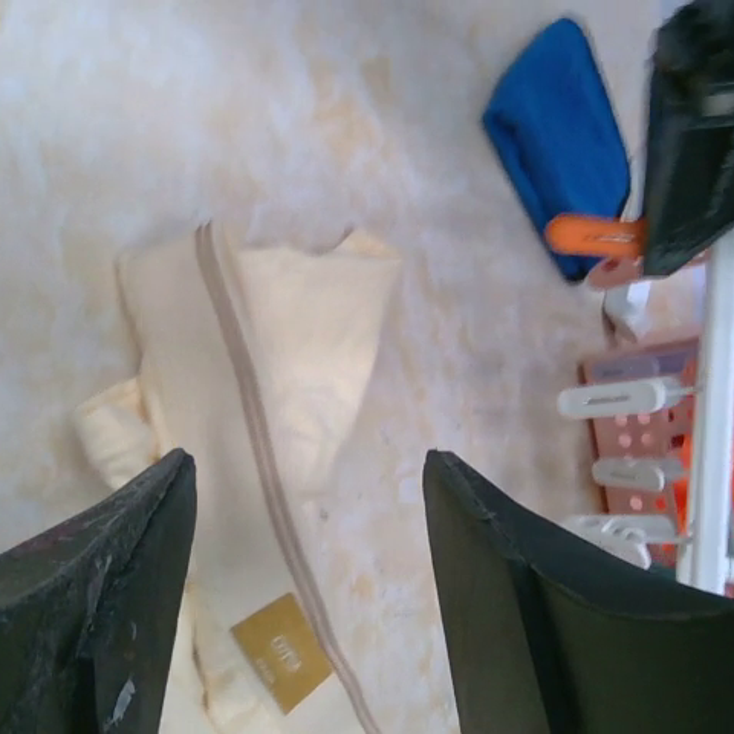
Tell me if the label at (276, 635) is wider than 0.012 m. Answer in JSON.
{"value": true}
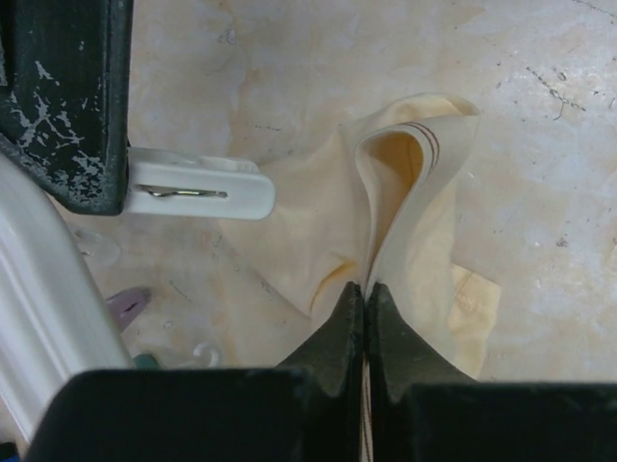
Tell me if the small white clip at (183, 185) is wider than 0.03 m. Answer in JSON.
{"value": false}
